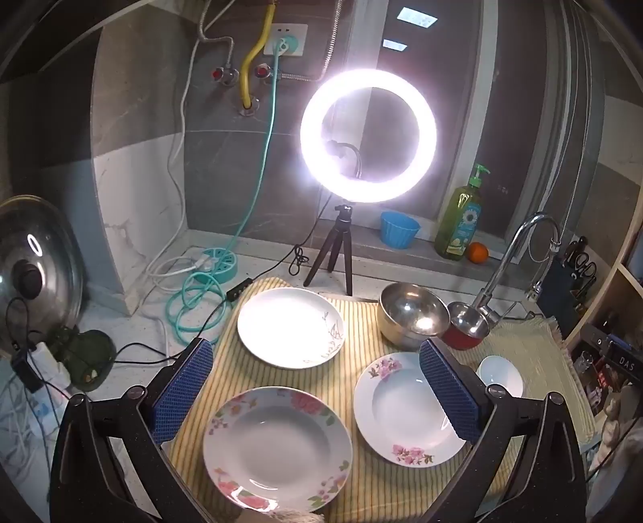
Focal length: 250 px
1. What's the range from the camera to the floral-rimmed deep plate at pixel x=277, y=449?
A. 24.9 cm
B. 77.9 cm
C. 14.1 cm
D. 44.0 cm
A
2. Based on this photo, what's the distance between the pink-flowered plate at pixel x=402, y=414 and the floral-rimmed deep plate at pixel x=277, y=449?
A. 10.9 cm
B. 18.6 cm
B
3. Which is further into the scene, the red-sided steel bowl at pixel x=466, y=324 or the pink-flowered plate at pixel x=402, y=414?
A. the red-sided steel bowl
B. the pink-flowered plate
A
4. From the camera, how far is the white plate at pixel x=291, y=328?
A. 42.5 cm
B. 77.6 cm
A
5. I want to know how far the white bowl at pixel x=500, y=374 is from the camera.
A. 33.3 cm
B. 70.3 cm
A
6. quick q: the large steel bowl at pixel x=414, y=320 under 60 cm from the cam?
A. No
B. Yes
B
